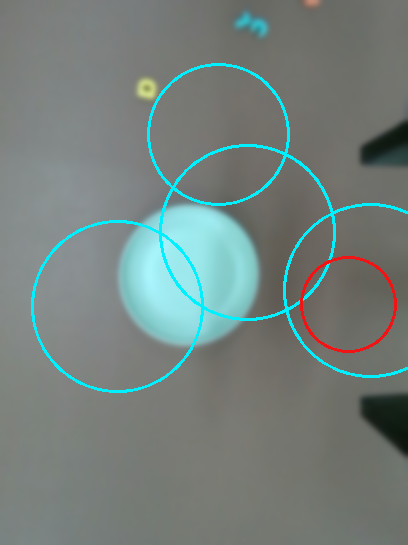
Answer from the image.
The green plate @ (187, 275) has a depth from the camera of 22.2 inches.
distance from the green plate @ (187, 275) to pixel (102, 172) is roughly 7.4 inches
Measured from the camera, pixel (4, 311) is 20.8 inches away.
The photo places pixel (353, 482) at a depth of 25.8 inches.
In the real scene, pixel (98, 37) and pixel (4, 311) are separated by 15.5 inches, point to point.
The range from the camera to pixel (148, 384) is 22.6 inches.
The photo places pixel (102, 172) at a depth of 21.2 inches.
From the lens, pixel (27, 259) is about 20.9 inches away.
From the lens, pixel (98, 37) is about 20.6 inches away.
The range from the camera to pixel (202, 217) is 21.8 inches.
